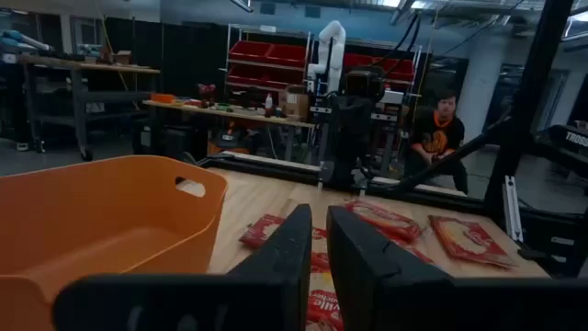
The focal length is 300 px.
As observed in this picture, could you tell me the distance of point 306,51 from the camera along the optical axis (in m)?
3.696

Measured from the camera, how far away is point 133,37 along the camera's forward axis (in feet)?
13.305

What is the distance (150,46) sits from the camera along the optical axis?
13.350ft

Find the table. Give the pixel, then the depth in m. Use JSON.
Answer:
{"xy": [322, 196], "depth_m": 0.728}

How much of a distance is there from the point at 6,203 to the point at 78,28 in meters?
4.918

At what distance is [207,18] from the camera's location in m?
4.174

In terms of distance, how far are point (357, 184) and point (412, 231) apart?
21.8cm

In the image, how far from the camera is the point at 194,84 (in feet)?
13.376

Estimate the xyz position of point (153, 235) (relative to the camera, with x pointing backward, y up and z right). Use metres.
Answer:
(-0.448, -0.102, -0.216)

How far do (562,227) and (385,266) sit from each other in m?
0.862

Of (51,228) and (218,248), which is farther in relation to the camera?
(218,248)

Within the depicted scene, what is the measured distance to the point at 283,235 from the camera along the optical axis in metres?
0.078

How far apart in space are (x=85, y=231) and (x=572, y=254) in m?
0.972

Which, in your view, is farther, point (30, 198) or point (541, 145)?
point (541, 145)

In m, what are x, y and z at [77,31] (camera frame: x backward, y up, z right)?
(-3.986, 1.855, -2.966)

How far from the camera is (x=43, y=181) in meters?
0.340

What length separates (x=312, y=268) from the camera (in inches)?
17.12

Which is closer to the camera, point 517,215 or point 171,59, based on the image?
point 517,215
